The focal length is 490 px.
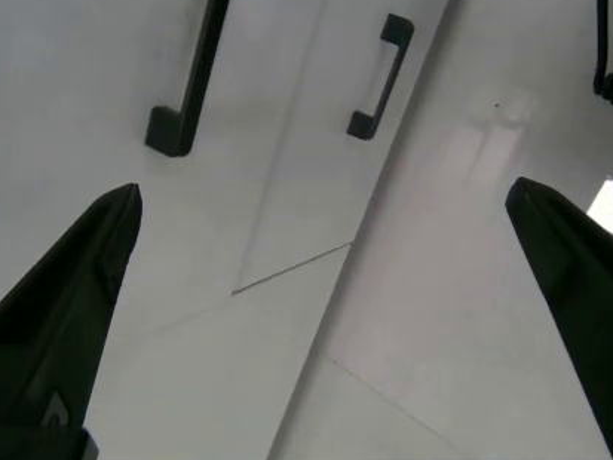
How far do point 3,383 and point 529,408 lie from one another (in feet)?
2.12

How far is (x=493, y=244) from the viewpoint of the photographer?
589 mm

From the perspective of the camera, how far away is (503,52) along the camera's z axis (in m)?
0.54

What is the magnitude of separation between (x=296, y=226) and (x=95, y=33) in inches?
8.40

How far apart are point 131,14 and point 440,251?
505mm

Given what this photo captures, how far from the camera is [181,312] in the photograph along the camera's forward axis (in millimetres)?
316

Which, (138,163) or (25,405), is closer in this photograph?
(25,405)

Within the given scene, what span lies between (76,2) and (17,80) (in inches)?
1.45

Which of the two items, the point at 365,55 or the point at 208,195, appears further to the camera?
the point at 365,55

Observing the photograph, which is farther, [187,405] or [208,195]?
[187,405]

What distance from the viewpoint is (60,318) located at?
0.08 m

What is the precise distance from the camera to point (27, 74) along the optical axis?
0.18 meters

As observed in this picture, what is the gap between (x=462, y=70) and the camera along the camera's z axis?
0.54m

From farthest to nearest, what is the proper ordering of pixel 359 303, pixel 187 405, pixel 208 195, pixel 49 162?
pixel 359 303, pixel 187 405, pixel 208 195, pixel 49 162

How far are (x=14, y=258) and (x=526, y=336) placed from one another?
1.822 ft

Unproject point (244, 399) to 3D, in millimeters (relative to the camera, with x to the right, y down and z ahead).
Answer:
(-59, 159, 456)

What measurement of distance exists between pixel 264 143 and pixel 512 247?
1.286 ft

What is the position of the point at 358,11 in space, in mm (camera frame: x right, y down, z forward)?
(33, -139, 310)

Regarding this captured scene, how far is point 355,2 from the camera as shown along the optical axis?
0.30 m

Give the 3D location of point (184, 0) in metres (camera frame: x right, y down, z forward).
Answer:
(-0.054, -0.101, 0.213)

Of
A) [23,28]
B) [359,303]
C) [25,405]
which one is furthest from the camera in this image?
[359,303]

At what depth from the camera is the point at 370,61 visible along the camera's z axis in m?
0.35

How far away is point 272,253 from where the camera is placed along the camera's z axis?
1.201 ft
